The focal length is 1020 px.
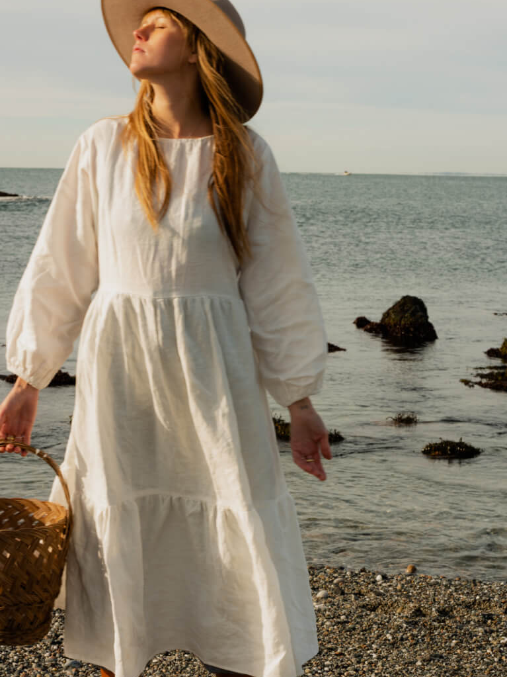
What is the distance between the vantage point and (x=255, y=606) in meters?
3.20

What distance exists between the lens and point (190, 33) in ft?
10.9

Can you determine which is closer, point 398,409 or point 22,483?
point 22,483

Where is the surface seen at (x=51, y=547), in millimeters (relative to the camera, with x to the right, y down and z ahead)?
(-630, 652, 3152)

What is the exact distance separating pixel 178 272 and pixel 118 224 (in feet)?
0.83

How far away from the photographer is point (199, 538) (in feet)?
10.7

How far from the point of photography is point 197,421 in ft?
10.4

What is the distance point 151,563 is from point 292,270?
3.44ft

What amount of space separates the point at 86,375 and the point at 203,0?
1223mm

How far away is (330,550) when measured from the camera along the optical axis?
23.7 feet

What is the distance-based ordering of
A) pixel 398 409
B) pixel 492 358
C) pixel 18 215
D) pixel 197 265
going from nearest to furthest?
pixel 197 265 → pixel 398 409 → pixel 492 358 → pixel 18 215

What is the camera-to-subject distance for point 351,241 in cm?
4539

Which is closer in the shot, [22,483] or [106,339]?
[106,339]

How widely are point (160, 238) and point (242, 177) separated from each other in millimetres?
325

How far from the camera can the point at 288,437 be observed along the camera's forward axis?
11433mm

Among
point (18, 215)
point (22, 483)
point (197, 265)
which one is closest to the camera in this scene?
point (197, 265)

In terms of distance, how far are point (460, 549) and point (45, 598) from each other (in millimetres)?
4762

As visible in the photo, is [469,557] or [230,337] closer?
[230,337]

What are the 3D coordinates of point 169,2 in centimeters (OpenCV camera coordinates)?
(-27, -108, 329)

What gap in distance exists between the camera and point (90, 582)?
3.25m

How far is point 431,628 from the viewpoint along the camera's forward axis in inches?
213

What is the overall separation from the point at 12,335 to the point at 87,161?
63cm

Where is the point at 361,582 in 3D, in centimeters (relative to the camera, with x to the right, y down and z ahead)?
(66, 150, 624)
